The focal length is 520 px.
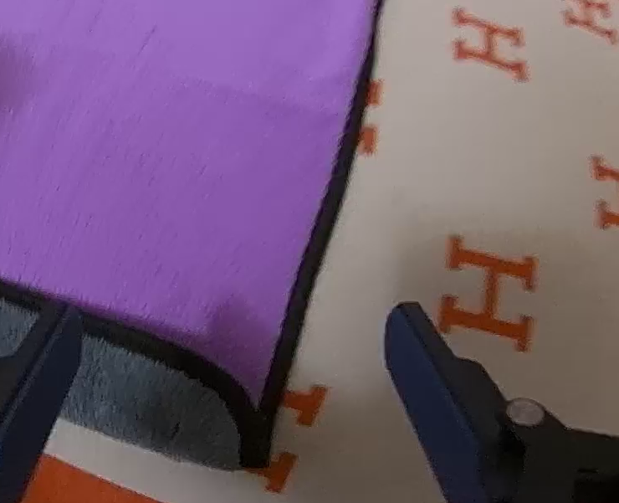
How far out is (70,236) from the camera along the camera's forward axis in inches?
7.70

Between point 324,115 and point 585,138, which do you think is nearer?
point 324,115

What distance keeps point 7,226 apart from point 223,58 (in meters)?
0.130

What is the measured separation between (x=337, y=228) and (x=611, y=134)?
0.185 metres

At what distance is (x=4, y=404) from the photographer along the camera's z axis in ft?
0.235

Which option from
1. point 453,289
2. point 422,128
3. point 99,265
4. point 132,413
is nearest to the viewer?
point 132,413

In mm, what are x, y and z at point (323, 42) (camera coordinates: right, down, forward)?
(9, -105, 246)

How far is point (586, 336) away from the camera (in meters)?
0.219

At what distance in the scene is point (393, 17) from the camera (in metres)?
0.266

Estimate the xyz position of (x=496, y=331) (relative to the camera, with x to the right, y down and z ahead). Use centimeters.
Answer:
(8.2, 3.7, 21.3)

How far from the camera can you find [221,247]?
0.204 metres

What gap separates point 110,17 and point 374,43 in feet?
0.464

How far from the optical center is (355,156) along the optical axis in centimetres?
23.2

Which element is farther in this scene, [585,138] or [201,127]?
[585,138]

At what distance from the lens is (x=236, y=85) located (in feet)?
0.756

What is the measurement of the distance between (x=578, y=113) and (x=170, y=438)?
10.52 inches

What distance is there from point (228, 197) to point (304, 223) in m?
0.033

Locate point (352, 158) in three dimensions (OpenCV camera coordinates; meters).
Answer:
(0.020, -0.041, 0.229)

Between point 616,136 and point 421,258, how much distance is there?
0.518 feet

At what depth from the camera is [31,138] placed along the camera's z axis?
0.206 metres

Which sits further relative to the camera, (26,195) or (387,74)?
(387,74)

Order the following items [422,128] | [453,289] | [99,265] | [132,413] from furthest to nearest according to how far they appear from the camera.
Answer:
[422,128]
[453,289]
[99,265]
[132,413]

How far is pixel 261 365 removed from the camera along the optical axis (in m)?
0.191
